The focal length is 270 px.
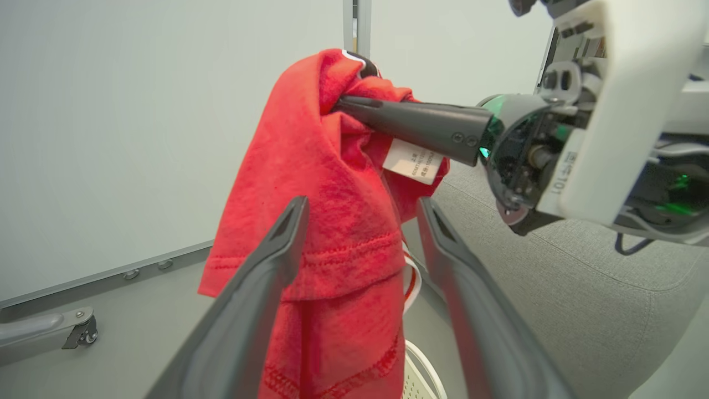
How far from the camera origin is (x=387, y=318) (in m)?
0.119

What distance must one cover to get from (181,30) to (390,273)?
0.686 metres

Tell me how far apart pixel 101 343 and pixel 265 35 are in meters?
0.815

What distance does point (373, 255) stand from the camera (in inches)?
4.58

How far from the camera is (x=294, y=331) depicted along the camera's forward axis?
111 mm

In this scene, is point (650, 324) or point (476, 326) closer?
point (476, 326)

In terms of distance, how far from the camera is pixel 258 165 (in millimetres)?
135

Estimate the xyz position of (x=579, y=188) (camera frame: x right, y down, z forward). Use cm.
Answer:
(7.8, -0.1, 9.3)

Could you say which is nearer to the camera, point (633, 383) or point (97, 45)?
point (633, 383)

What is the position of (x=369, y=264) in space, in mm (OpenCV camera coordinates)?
(6, 31, 116)

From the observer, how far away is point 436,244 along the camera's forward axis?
86 millimetres

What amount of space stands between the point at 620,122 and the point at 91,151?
811 mm

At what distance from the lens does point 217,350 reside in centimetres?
5.5

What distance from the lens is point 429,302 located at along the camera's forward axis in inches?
27.51

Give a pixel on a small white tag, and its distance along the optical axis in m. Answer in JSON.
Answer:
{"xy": [412, 161], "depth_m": 0.137}

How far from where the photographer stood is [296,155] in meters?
0.120

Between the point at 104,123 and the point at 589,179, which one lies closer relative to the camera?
the point at 589,179

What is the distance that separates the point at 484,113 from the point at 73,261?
0.926m
